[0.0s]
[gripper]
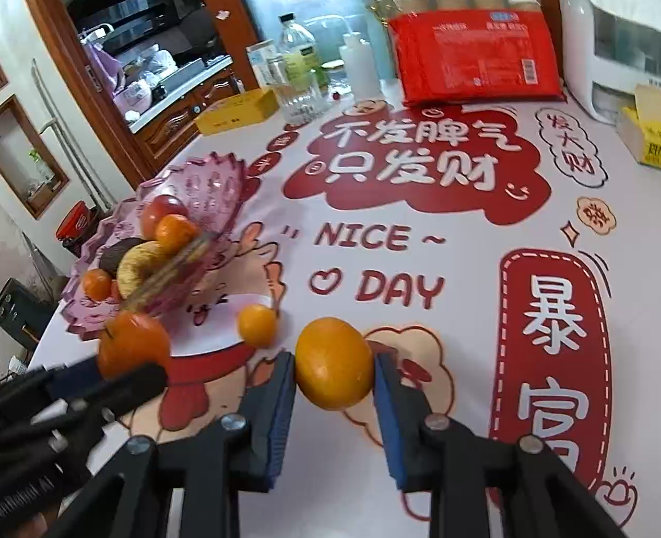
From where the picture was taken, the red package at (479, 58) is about 37.5 centimeters away.
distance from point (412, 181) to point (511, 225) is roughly 12.3 centimeters
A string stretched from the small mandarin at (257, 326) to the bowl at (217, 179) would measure 22.3 centimeters.
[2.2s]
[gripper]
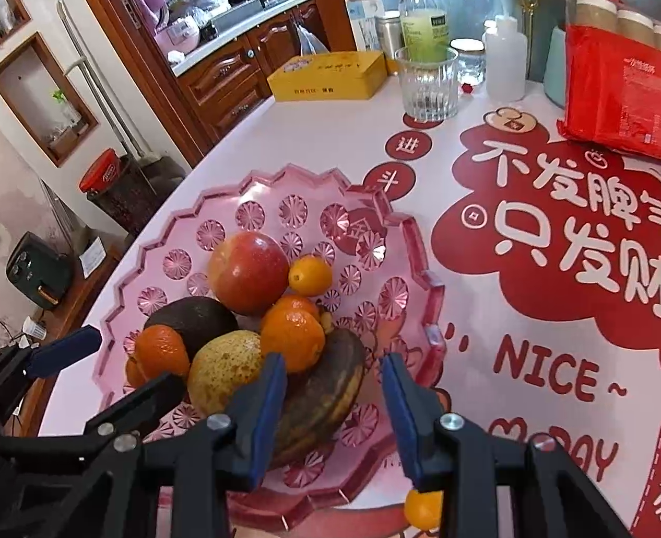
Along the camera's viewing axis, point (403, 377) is 10.1 centimeters out.
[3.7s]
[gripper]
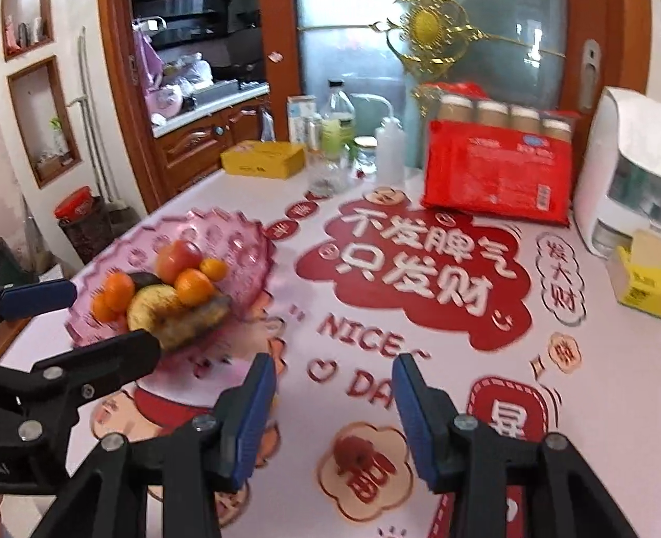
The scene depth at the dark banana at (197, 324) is 28.9 centimeters.
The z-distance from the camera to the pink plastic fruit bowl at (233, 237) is 42.0 centimeters.
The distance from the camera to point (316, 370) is 31.3 centimeters.
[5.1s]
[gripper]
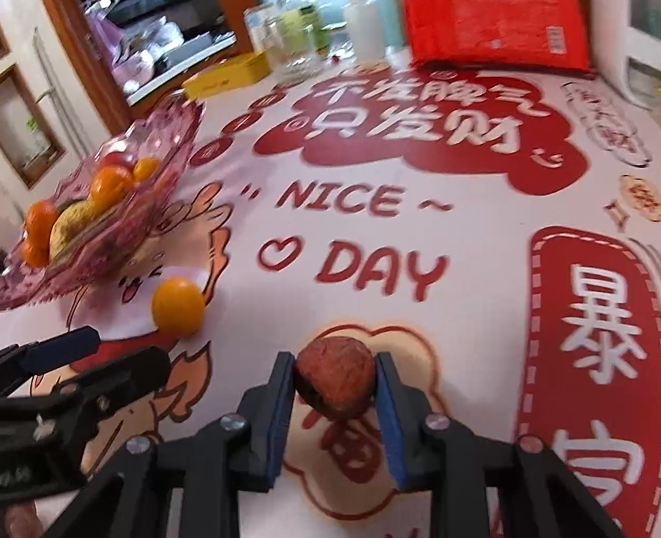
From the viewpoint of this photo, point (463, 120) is 26.1 centimeters away.
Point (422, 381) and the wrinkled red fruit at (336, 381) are 4.8 centimeters apart.
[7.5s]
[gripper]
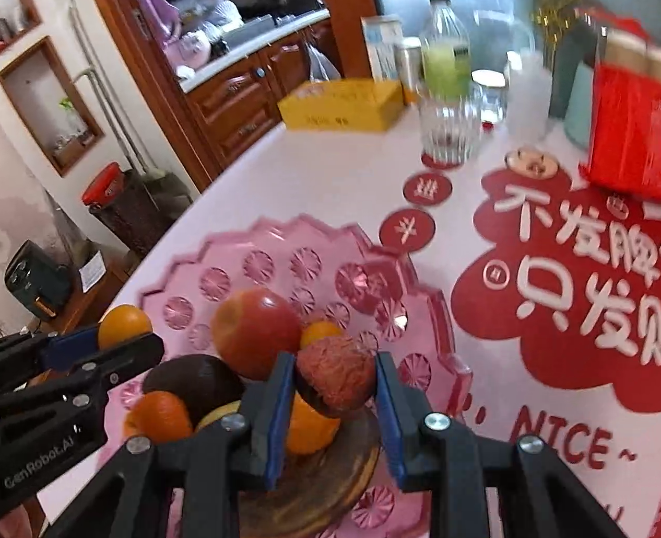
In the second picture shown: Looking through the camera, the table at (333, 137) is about 39.9 centimeters away.
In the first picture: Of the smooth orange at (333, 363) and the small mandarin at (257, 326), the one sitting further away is the small mandarin.
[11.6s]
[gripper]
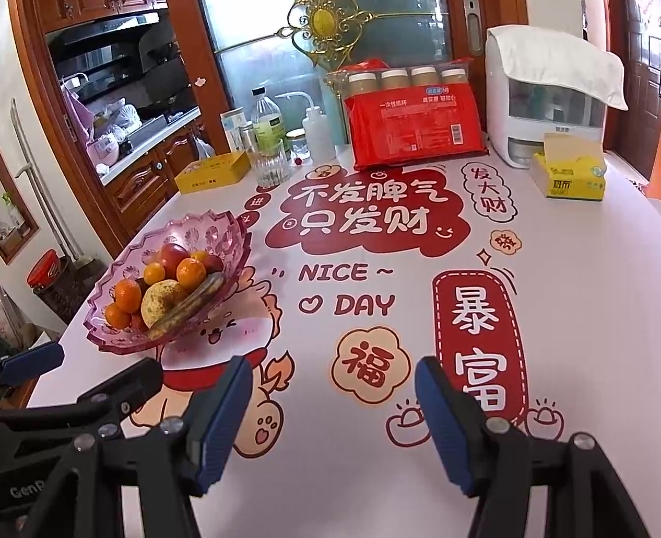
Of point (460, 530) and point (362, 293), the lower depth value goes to point (460, 530).
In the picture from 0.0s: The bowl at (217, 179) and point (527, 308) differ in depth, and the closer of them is point (527, 308).
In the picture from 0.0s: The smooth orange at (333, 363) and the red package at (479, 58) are 50.2 centimeters apart.
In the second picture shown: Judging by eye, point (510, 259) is 24.4 centimeters from the camera.
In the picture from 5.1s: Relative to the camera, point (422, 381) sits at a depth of 13.0 centimeters.
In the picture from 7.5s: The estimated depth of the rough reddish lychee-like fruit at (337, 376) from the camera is 10.7 centimeters.
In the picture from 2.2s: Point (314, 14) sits 145.4 centimeters from the camera.
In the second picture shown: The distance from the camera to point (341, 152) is 37.4 centimeters.
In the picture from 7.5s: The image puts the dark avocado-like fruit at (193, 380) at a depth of 20.2 centimeters.
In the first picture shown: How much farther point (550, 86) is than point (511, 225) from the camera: 10.7 centimeters.
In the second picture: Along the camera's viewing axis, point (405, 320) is 18.8 centimeters out.
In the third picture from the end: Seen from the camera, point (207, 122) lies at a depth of 42.5 centimeters.
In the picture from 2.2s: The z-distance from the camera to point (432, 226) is 28.4 centimeters.
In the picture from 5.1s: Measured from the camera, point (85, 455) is 13.4 centimeters away.
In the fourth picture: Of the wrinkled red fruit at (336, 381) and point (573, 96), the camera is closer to the wrinkled red fruit at (336, 381).
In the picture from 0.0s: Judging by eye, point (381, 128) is 44.2 centimeters from the camera.
